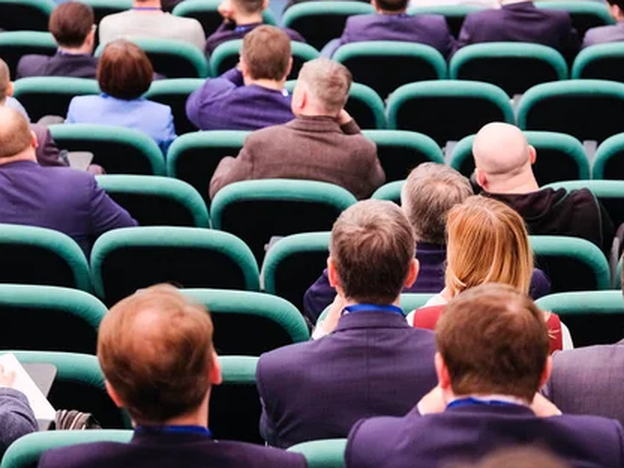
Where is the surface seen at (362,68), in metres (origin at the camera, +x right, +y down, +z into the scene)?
(0.25, -0.82, 11.78)

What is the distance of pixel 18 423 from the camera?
5666 mm

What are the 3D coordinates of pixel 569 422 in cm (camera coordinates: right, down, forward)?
(51, 37, 470)

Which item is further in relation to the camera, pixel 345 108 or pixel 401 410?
pixel 345 108

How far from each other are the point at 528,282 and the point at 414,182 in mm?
1007

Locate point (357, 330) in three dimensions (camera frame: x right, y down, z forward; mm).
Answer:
(111, 234, 5760)

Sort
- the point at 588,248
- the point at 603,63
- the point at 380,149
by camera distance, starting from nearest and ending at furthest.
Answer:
1. the point at 588,248
2. the point at 380,149
3. the point at 603,63

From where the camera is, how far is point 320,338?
586 centimetres

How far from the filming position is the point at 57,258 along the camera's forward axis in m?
7.43

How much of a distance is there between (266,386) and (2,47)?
24.4 feet

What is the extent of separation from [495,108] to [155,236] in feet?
11.0

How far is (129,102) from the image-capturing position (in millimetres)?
10531

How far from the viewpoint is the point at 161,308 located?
4.87 metres

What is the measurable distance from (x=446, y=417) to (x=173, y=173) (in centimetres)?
505

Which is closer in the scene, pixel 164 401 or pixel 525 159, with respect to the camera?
pixel 164 401

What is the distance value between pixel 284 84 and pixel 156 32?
2.28m

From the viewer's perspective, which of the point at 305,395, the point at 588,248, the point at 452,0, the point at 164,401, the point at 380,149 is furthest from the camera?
the point at 452,0

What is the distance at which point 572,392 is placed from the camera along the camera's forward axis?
5.61 metres

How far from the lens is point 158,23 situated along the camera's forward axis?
12893 millimetres

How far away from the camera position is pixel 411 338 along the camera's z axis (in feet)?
18.9

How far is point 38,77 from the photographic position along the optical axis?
11423 millimetres

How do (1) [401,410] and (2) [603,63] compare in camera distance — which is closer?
(1) [401,410]

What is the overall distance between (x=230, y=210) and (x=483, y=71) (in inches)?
144
